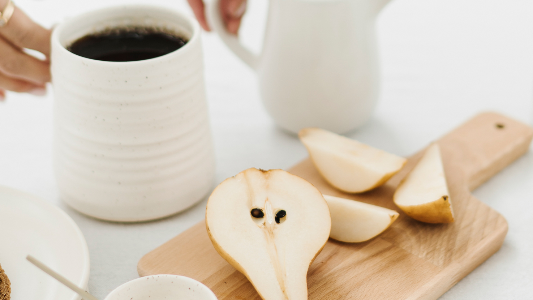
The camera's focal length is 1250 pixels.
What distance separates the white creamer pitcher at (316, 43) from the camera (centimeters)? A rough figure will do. 75 cm.
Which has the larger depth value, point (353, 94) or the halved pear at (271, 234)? Point (353, 94).
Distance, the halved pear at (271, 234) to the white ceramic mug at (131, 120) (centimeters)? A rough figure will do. 10 cm.
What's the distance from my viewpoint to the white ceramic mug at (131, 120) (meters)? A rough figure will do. 0.67 m.
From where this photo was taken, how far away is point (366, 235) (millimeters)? 681 mm.
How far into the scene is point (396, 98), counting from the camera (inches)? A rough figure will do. 34 in.
